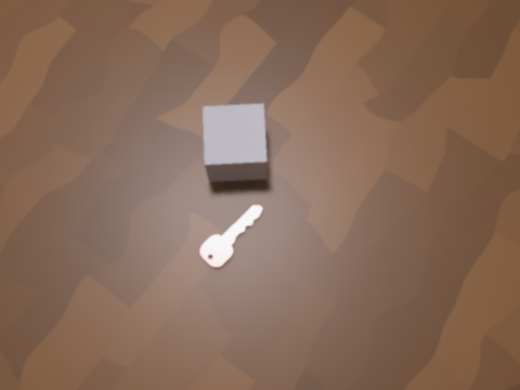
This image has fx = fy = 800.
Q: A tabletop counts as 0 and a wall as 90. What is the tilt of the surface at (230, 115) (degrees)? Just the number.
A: 0
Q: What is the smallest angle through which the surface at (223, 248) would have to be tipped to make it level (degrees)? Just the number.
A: 1
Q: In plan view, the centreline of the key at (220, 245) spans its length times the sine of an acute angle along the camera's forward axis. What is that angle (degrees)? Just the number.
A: 46
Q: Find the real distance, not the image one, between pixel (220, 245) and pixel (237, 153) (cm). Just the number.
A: 6
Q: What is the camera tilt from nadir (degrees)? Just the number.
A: 15
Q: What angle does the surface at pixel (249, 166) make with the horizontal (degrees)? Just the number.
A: 88
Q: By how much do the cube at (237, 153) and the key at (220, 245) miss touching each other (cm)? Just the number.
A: 2
